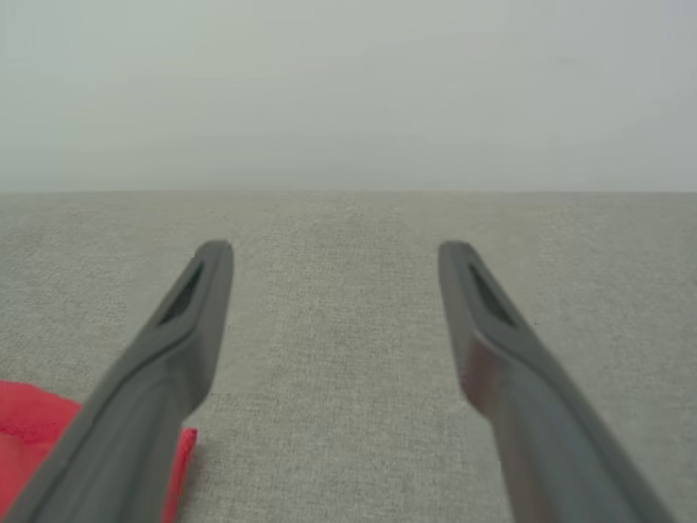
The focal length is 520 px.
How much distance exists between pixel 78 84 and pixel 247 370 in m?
0.552

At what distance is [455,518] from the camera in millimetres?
234

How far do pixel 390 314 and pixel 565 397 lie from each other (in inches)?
10.35

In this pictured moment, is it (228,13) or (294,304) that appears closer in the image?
(294,304)

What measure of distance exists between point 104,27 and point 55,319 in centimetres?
42.8

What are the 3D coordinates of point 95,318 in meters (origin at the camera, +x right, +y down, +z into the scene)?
(-0.173, 0.039, 0.348)

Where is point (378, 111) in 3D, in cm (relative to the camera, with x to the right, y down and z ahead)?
(3.7, -18.6, 62.9)

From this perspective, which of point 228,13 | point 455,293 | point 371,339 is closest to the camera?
point 455,293

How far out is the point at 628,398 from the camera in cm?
27.7

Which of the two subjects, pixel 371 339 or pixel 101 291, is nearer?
pixel 371 339

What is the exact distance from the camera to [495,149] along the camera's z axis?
25.24 inches

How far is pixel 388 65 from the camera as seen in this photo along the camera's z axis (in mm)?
594

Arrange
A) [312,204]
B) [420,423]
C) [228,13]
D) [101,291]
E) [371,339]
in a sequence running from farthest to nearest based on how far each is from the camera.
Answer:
[228,13]
[312,204]
[101,291]
[371,339]
[420,423]

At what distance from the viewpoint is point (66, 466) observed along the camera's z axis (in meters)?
0.062

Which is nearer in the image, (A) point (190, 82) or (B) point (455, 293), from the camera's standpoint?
(B) point (455, 293)

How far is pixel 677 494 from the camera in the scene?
0.237 m

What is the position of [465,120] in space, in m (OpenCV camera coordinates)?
(0.142, -0.172, 0.624)

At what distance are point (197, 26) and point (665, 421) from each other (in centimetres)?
59.1

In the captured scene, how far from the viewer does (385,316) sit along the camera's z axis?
1.096 ft

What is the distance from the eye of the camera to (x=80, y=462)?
6.2 centimetres

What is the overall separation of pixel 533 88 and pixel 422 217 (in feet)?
0.883

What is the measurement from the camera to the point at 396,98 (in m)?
0.615

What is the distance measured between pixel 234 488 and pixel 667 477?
0.653 feet
